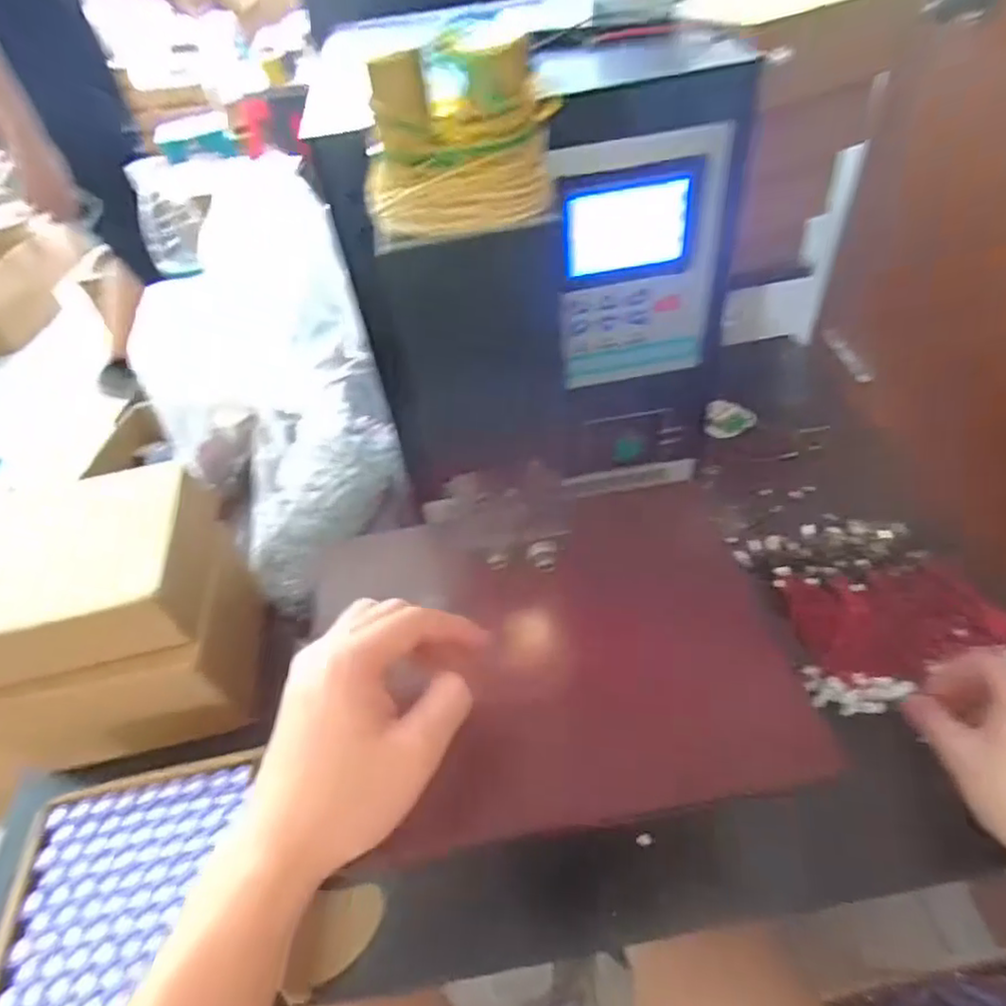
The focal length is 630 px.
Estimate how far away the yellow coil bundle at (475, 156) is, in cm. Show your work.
Edge pixels: (449, 37), (449, 240)
Real span ≈ 7.1 cm
Span in the image = 240 - 37 = 203 px
Distance from the camera = focal length × real span / span in the image = 630 × 7.1 / 203 = 22.0 cm
